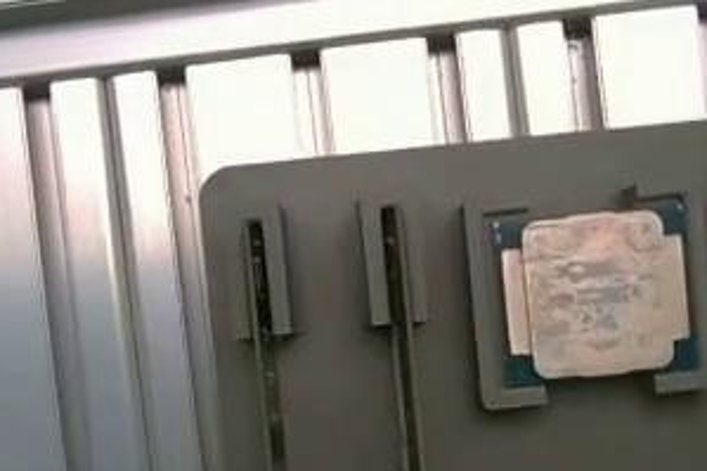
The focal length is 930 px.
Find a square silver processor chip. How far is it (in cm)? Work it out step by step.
Pixel: (606, 282)
Endpoints: (598, 214), (614, 374)
Size in pixels = sqrt((614 - 598)^2 + (374 - 214)^2) = 161 px
Actual size: about 4.3 cm
Distance = focal length * actual size / size in pixels = 930 * 4.3 / 161 = 24.8 cm
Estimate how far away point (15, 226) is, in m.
0.277
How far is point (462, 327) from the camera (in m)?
0.264
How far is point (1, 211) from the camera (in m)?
0.277
